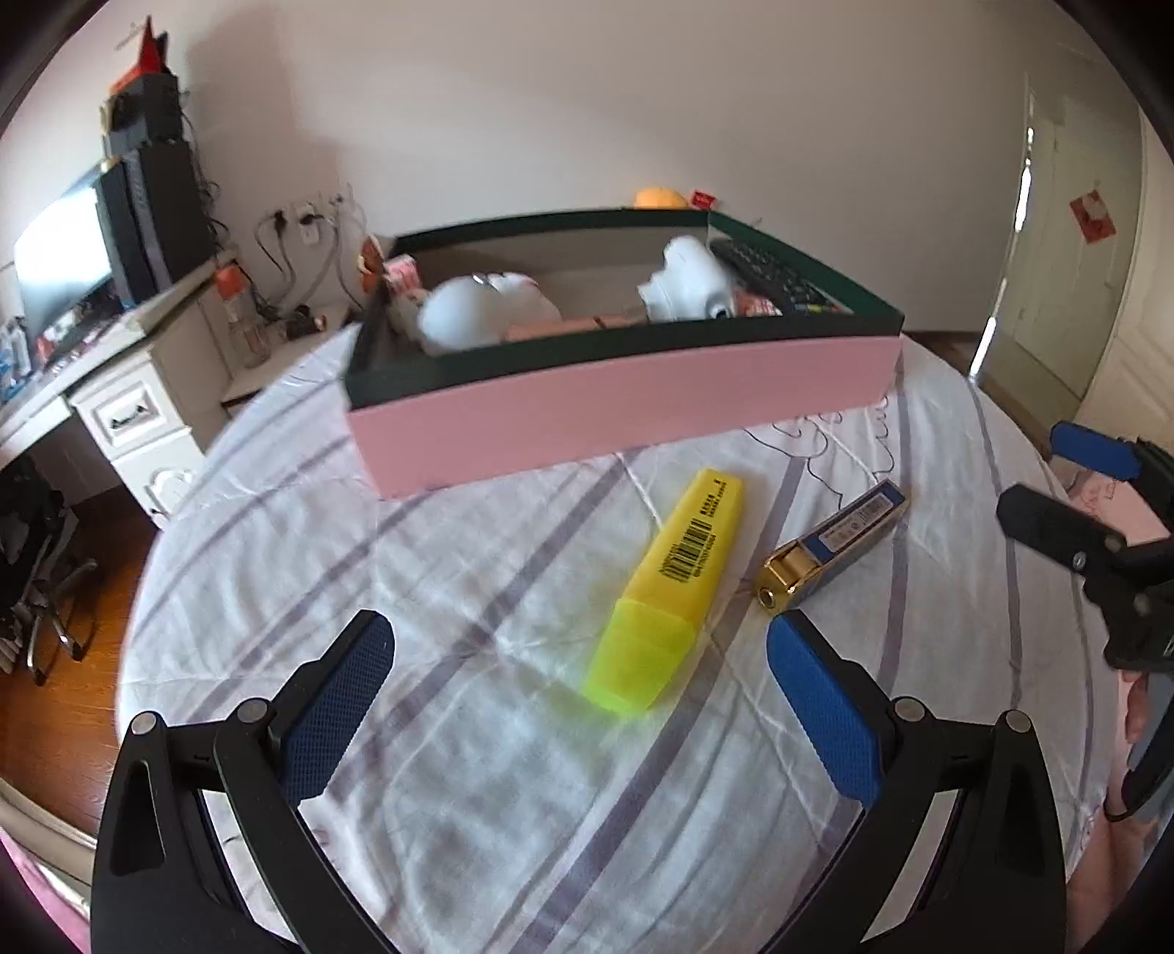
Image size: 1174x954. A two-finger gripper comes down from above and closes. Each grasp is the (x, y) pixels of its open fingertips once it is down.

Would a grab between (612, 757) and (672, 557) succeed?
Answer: No

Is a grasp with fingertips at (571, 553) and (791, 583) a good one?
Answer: No

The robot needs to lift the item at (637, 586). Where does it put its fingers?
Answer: [[581, 554], [762, 648]]

